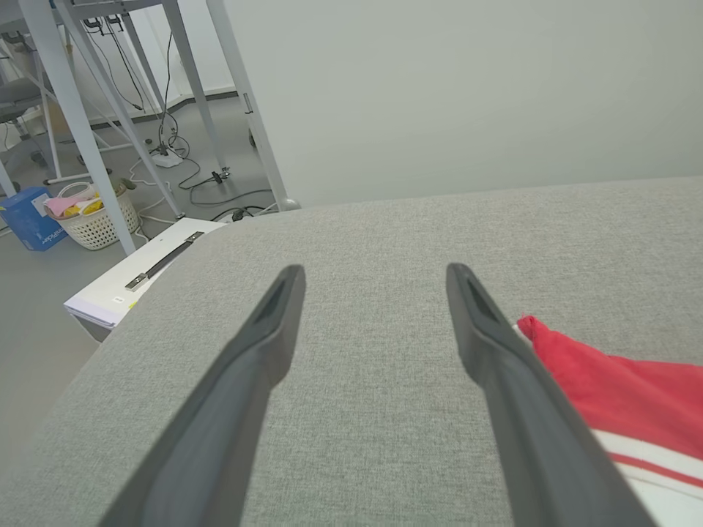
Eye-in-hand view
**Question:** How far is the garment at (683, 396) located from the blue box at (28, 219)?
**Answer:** 182.1 cm.

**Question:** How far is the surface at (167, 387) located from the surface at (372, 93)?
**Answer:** 50.6 cm.

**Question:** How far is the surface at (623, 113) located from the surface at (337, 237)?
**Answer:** 48.7 cm.

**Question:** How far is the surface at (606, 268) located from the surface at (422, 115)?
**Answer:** 40.4 cm.

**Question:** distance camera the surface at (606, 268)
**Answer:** 26.7 cm.

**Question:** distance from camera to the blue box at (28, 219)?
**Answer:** 132.8 cm.

